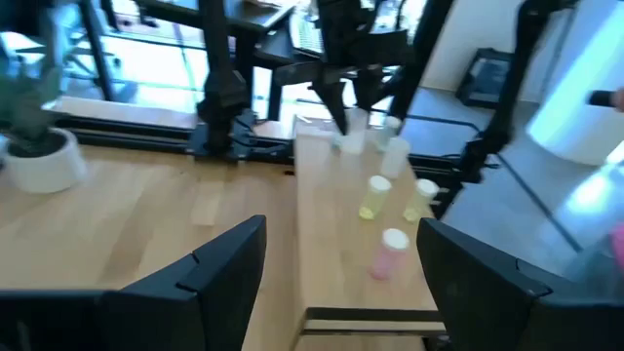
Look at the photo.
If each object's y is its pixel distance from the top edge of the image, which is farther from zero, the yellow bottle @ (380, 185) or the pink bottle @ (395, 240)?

the pink bottle

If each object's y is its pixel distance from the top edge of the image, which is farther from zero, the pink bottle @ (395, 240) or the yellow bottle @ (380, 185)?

the pink bottle

